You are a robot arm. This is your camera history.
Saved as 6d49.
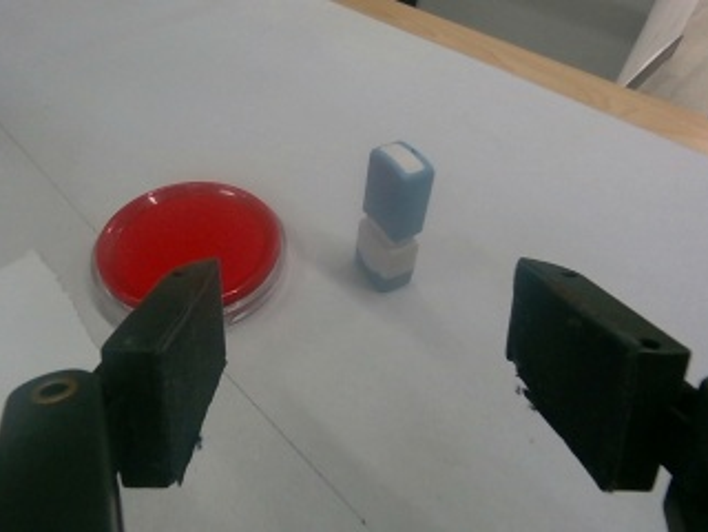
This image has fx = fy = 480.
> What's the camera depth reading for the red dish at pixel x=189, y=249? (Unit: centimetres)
approximately 19.8 centimetres
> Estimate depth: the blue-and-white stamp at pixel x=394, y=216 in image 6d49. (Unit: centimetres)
approximately 17.9 centimetres
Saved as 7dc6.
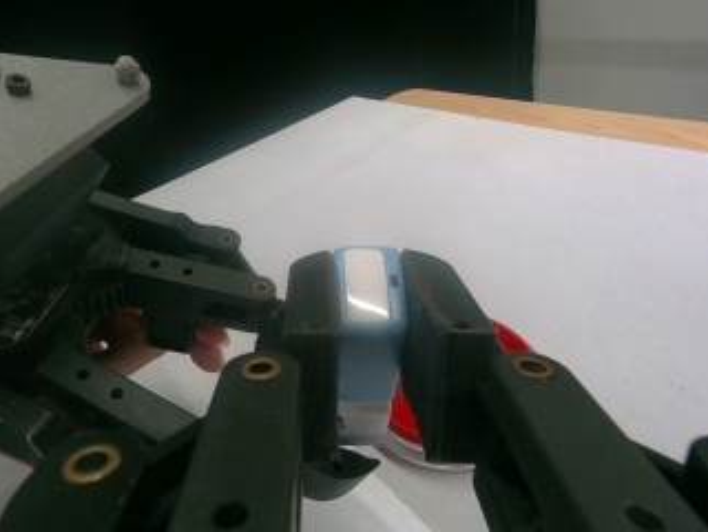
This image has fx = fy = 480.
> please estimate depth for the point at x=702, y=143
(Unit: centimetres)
approximately 40.2 centimetres
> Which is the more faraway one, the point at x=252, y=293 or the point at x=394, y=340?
the point at x=252, y=293
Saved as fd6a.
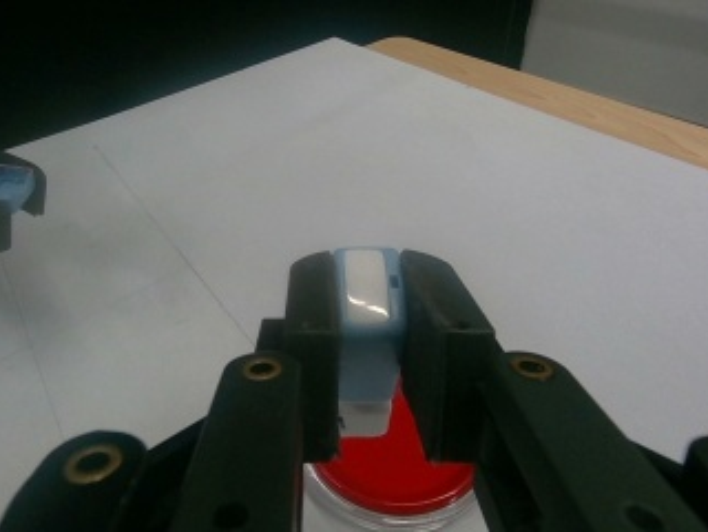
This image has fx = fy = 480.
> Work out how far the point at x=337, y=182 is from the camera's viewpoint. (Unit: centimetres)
approximately 33.4 centimetres
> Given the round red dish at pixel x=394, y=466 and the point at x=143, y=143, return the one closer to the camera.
the round red dish at pixel x=394, y=466
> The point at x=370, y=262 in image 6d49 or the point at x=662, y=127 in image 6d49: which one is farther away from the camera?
the point at x=662, y=127 in image 6d49
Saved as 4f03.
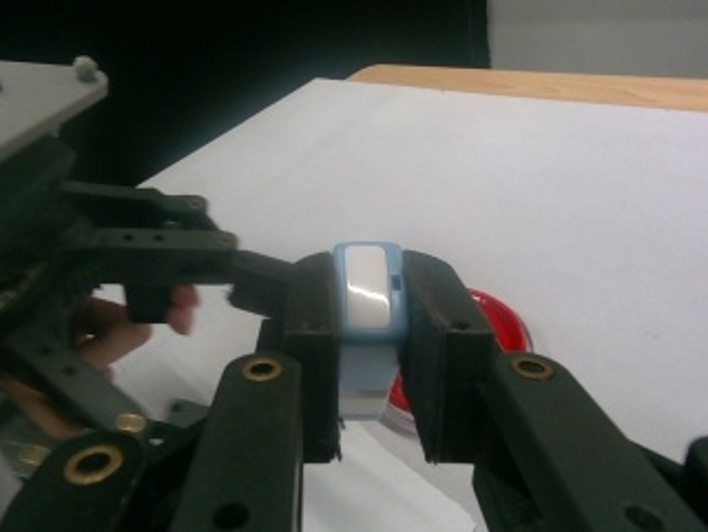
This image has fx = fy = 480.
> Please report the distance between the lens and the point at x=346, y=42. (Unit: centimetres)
approximately 99.7 centimetres
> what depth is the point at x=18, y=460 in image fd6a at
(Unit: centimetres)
approximately 19.5 centimetres
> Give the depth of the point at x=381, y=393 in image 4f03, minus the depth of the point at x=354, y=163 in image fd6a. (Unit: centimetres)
-25.0 centimetres
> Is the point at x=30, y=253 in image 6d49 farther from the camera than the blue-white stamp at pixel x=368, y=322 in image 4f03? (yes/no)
yes
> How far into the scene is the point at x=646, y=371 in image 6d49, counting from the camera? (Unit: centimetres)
approximately 7.0 centimetres
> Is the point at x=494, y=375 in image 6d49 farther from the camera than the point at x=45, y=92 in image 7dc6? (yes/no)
yes
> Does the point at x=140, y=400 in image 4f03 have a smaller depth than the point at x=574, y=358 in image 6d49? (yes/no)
no
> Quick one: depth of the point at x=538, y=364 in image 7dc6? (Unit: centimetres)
approximately 6.9 centimetres
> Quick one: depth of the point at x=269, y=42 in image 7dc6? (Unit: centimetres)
approximately 79.9 centimetres
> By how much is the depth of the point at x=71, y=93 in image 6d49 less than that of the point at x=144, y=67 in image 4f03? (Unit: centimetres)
36.0 centimetres
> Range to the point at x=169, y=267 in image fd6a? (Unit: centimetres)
approximately 27.9 centimetres
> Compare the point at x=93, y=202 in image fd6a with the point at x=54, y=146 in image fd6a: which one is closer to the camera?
the point at x=93, y=202 in image fd6a
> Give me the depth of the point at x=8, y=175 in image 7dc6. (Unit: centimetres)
approximately 8.1 centimetres
